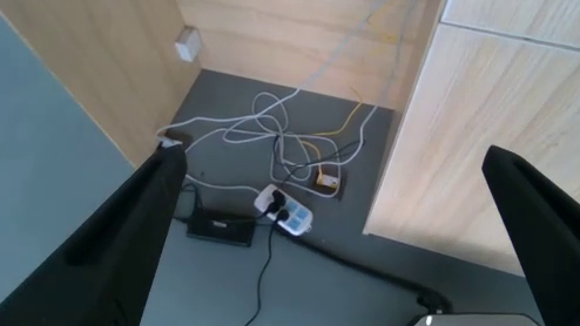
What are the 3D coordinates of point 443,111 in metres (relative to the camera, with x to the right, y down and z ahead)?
(0.220, -0.073, 0.554)

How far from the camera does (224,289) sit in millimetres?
1011

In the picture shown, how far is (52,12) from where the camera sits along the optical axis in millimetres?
800

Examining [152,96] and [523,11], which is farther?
[152,96]

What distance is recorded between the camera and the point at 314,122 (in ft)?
3.969

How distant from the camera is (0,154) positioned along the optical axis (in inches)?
49.42

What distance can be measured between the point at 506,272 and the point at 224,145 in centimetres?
84.6

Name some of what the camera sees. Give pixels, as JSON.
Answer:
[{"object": "floor cables", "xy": [275, 154]}]

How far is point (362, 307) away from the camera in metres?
0.971

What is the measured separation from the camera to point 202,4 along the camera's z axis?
3.636 ft

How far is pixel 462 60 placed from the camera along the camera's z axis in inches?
18.51

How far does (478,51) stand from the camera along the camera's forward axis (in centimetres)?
45.1

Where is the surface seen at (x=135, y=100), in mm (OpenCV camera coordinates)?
(-409, -167, 1076)

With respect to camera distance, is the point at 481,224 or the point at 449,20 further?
the point at 481,224

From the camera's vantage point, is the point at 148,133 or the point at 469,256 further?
the point at 148,133

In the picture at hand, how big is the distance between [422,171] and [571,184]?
9.09 inches

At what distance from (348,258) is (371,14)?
2.041 feet

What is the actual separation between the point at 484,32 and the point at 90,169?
1.133 metres
